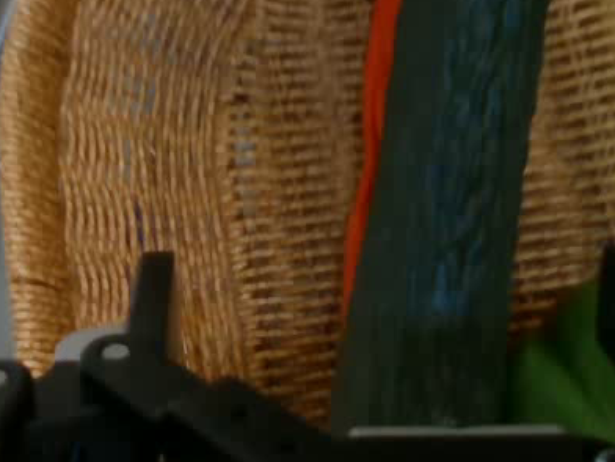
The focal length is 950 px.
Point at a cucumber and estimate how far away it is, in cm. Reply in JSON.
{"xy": [471, 99], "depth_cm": 22.7}
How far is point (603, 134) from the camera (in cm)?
28.9
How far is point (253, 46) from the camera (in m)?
0.34
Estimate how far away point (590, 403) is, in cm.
22.4
